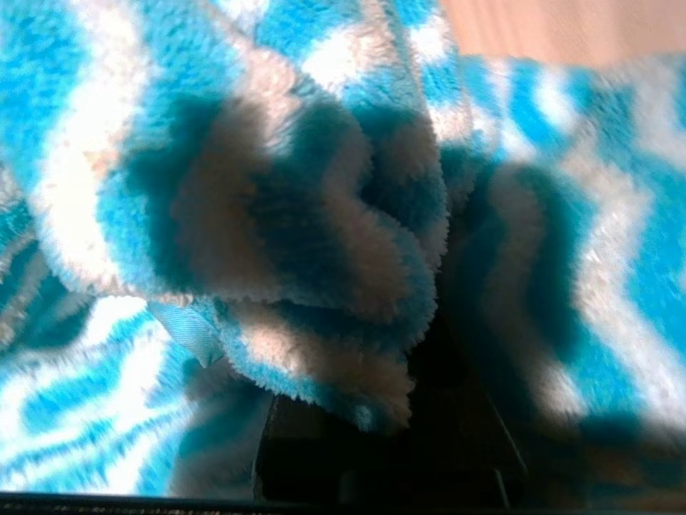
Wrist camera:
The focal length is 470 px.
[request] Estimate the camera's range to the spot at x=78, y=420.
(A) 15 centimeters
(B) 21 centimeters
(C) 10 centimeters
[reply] (A) 15 centimeters
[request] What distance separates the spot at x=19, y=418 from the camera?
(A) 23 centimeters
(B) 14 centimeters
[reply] (B) 14 centimeters
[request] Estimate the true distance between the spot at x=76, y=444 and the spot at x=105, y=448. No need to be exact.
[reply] 1 centimeter
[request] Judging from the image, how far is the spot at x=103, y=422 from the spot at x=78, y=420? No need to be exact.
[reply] 1 centimeter
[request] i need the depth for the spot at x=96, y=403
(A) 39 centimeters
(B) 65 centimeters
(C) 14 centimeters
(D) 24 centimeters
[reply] (C) 14 centimeters
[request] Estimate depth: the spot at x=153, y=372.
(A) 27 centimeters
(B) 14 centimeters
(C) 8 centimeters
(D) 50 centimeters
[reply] (B) 14 centimeters
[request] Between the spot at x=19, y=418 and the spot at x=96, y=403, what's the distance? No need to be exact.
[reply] 3 centimeters
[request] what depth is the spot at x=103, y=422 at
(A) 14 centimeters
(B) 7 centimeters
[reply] (A) 14 centimeters
